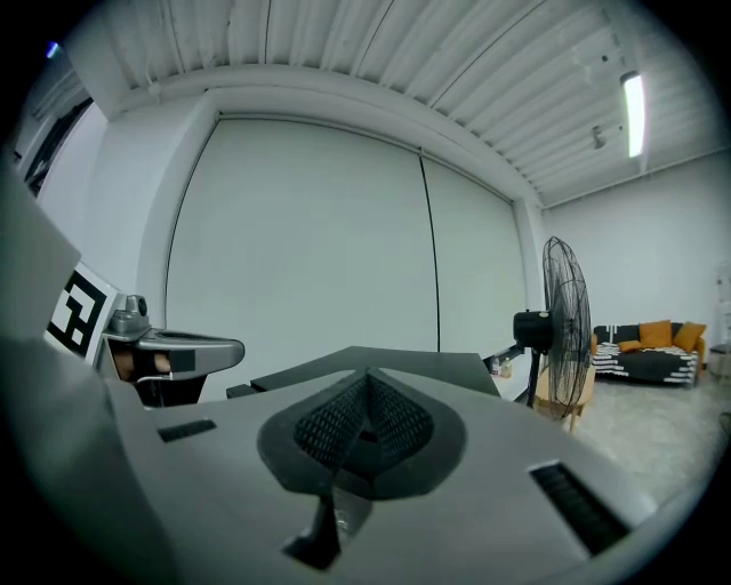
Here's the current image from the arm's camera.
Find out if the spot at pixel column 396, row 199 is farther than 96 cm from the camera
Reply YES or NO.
YES.
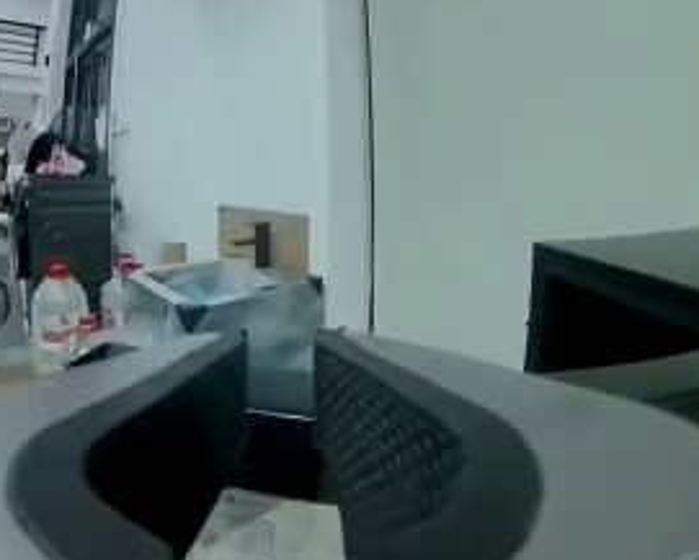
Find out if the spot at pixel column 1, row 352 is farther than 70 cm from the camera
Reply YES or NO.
YES.
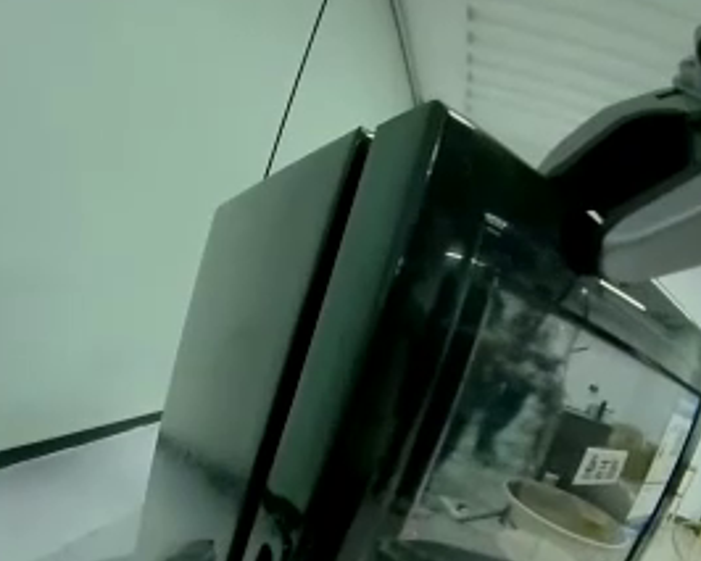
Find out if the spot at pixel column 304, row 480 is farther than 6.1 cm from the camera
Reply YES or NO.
YES.
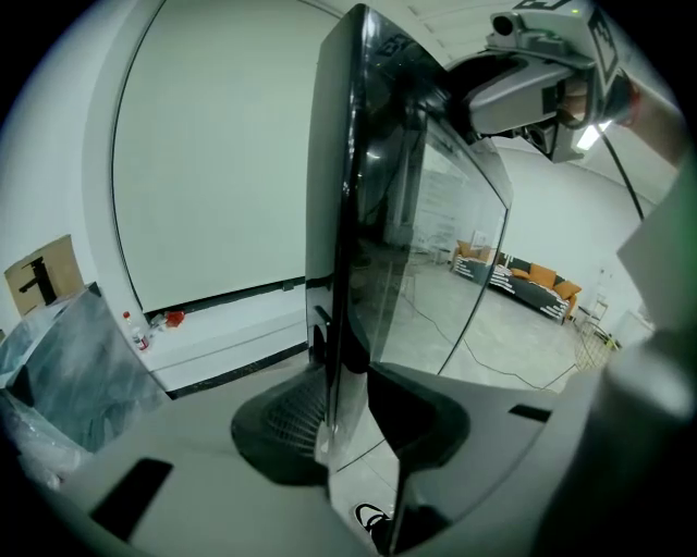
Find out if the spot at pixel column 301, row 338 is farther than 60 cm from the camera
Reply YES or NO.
YES.
